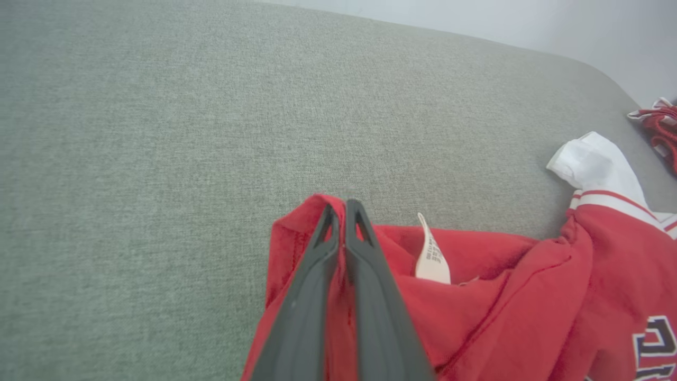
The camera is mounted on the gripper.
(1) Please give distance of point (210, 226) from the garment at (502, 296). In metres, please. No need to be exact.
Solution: About 0.15 metres
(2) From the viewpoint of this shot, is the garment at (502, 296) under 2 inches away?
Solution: No
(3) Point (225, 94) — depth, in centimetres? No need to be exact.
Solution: About 18 centimetres
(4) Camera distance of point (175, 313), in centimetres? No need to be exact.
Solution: About 11 centimetres
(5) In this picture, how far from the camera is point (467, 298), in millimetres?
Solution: About 119 millimetres
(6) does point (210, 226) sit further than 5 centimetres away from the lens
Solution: Yes
